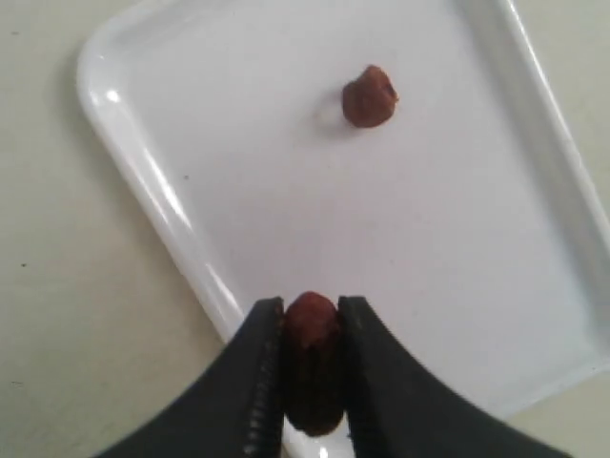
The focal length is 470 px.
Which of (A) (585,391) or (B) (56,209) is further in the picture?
(A) (585,391)

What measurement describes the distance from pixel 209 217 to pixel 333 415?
0.488 feet

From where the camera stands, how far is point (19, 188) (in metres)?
0.233

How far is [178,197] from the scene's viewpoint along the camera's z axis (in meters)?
0.232

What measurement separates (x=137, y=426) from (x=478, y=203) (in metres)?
0.214

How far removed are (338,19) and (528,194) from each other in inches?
4.99

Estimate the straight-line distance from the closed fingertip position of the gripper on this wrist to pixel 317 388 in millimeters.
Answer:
20

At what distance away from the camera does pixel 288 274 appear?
241mm

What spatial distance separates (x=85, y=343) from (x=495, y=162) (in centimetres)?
22.8

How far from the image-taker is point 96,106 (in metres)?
0.219

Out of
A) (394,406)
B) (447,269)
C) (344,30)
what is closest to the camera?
(394,406)

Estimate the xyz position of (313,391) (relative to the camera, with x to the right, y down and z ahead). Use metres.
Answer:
(0.002, 0.039, 0.100)

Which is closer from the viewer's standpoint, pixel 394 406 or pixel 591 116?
pixel 394 406

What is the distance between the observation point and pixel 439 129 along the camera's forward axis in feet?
0.756

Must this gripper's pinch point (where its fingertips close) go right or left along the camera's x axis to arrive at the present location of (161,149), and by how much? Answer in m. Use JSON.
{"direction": "left", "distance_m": 0.071}

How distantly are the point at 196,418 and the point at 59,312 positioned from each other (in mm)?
208

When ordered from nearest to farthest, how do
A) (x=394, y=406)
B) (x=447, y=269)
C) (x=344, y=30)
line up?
(x=394, y=406), (x=344, y=30), (x=447, y=269)

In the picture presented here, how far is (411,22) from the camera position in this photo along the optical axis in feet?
0.728

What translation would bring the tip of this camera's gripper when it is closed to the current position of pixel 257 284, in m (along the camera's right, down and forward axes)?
(-0.025, 0.008, 0.122)

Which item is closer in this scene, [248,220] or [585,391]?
[248,220]

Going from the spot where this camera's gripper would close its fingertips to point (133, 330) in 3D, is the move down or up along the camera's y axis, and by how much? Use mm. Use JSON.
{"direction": "down", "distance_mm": 32}

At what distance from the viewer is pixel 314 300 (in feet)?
0.365

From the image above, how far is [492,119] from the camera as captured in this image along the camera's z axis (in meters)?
0.230

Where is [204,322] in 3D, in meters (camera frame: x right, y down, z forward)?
(-0.052, 0.060, 0.246)

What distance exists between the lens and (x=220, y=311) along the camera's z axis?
23.7 centimetres

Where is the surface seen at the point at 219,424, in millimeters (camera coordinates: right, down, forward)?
(-12, 31, 67)
